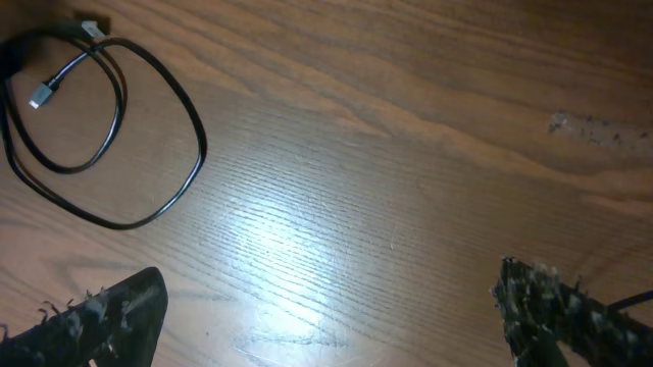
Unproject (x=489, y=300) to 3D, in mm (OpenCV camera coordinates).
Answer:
(130, 93, 258)

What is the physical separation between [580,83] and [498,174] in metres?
0.077

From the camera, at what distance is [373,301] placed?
276 mm

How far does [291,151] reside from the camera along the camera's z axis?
25.9 cm

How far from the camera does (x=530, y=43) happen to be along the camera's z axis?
214 mm

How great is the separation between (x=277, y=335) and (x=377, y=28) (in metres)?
0.269

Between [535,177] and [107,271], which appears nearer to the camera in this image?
[535,177]

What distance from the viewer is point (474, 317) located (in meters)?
0.264

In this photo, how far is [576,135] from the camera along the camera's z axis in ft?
0.727

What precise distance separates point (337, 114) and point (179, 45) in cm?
13.4

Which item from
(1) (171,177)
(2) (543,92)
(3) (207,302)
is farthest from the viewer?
(3) (207,302)

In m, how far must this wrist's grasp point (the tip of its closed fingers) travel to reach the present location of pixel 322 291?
0.196

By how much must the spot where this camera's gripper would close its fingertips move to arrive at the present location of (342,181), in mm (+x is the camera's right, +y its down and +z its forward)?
(15, -35, 162)

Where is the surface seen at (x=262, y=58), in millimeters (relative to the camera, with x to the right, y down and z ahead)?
(-45, -92, 246)

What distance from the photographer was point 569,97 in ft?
0.713

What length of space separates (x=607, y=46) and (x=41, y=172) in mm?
459

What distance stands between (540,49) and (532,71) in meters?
0.014

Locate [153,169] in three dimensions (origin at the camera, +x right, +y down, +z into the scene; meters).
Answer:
(-0.146, -0.011, 0.283)

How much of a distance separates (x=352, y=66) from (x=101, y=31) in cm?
20.4

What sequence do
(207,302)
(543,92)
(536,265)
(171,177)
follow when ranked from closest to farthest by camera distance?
(543,92)
(536,265)
(171,177)
(207,302)

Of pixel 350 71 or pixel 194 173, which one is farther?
pixel 194 173

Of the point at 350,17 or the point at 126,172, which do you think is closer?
the point at 350,17

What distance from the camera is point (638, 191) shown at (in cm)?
22.3

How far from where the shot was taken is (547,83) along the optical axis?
21.8cm

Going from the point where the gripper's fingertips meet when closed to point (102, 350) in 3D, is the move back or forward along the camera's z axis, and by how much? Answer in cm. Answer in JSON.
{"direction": "back", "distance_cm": 2.4}

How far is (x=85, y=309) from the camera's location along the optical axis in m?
0.069

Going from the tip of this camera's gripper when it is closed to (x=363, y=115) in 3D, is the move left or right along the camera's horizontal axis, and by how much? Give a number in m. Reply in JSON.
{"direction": "right", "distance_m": 0.030}
